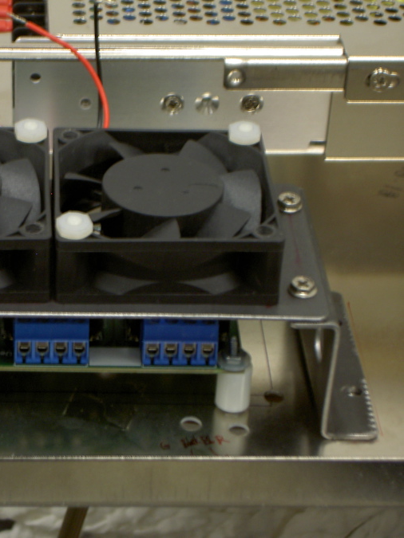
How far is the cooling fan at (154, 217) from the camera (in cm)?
51.7
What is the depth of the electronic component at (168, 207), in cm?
51.7
